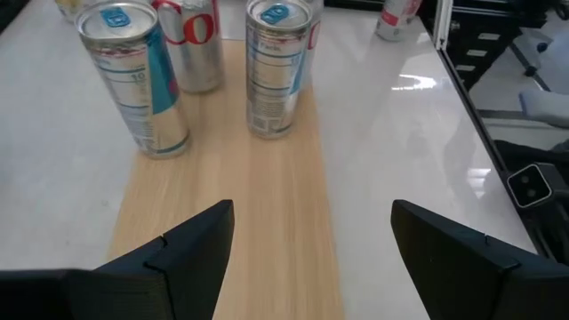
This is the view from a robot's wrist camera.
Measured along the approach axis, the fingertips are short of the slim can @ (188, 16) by 0.210 m.
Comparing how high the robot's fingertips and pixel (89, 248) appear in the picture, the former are higher.
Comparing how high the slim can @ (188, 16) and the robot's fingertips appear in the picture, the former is higher.
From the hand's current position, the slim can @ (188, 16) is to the left.
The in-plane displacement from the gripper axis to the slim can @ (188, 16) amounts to 0.106 m left and 0.094 m up.
